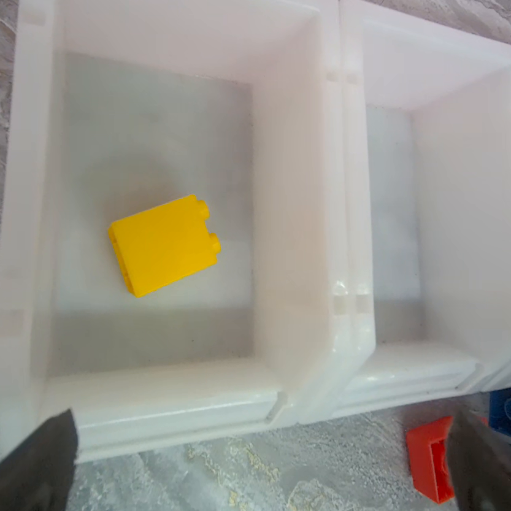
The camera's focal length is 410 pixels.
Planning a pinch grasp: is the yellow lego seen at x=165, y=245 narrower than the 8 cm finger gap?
yes
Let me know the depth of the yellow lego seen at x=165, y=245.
18.2 cm
